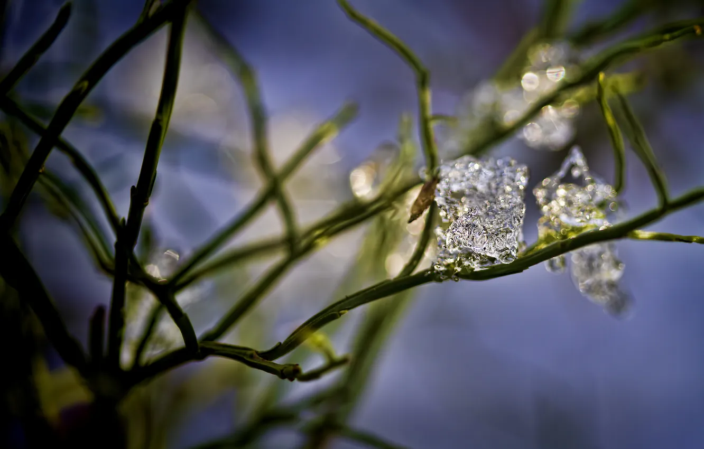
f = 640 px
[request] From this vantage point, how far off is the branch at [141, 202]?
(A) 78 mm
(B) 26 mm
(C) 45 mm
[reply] (A) 78 mm
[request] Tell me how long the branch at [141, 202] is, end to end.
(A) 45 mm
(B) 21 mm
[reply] (A) 45 mm
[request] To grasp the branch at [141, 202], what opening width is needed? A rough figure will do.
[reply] 2 mm
